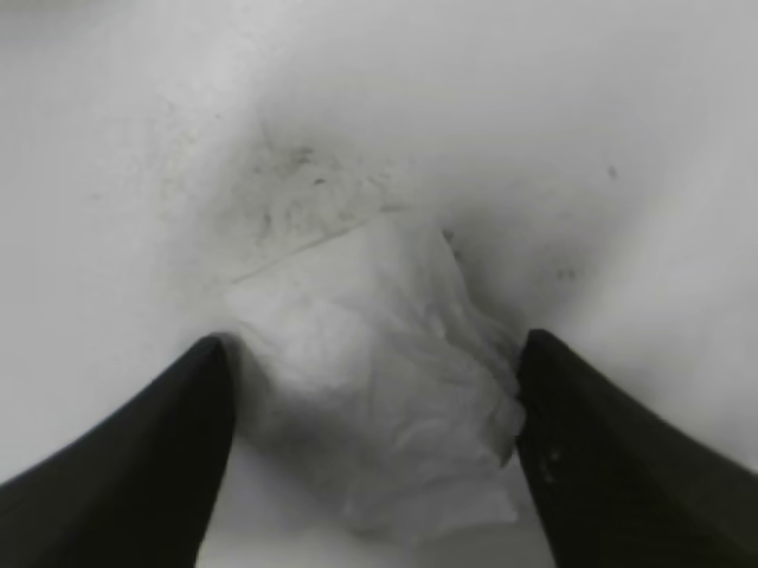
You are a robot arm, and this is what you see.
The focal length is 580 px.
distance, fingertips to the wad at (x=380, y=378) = 2.1 cm
